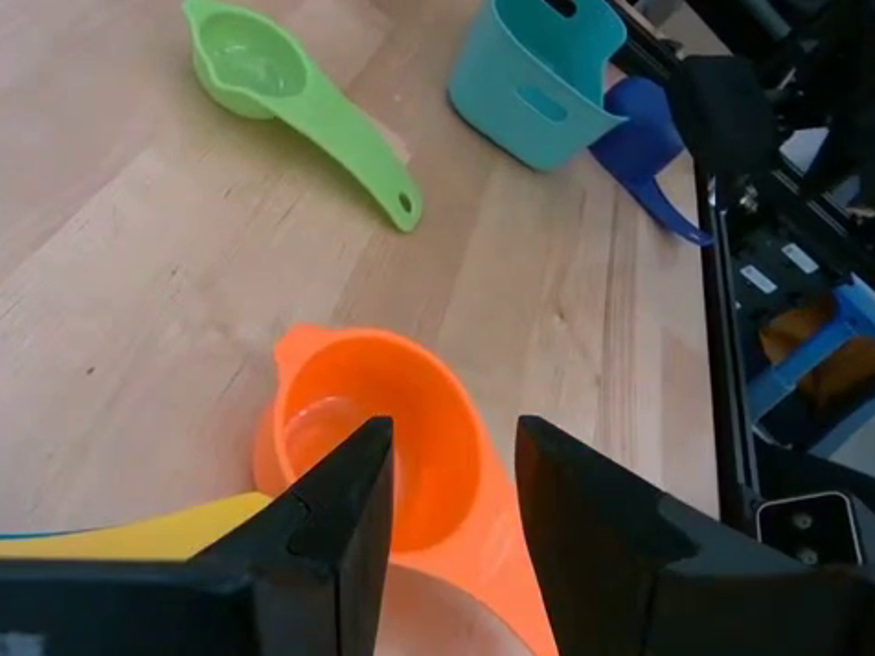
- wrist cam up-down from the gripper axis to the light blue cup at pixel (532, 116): 5.7 cm up
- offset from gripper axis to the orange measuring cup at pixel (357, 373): 2.4 cm to the left, 2.6 cm down
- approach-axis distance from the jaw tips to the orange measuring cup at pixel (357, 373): 9.0 cm
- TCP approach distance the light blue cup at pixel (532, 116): 26.6 cm
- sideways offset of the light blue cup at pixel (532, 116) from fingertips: 6.6 cm to the right
